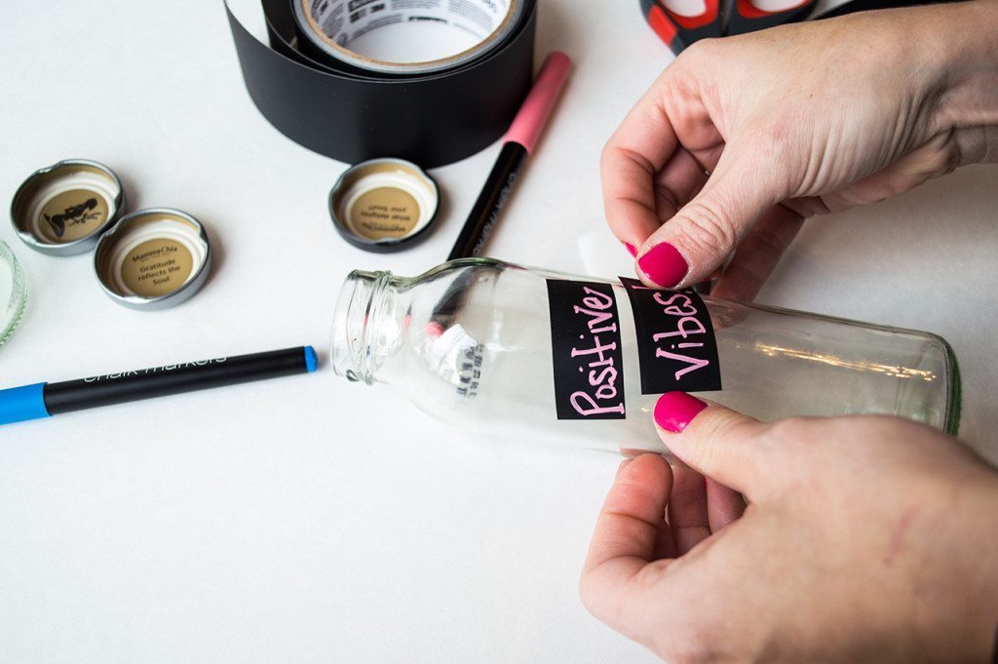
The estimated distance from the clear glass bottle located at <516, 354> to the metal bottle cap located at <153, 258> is 0.143 m.
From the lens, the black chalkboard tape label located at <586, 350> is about 0.306 m away.
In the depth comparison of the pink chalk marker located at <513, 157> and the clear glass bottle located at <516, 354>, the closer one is the clear glass bottle.
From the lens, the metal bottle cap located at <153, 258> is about 0.386 m away.
